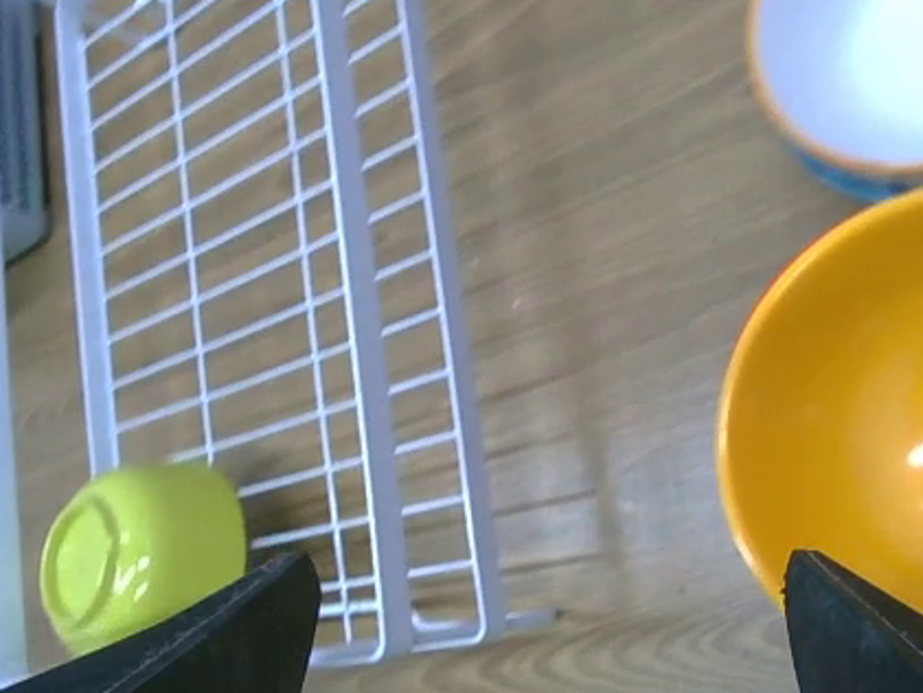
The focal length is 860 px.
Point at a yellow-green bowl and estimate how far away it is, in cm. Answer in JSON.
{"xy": [145, 542], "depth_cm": 38.1}
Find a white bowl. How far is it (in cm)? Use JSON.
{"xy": [919, 53], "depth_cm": 26.1}
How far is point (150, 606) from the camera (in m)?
0.38
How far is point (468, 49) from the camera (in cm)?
41.5
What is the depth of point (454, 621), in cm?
40.2
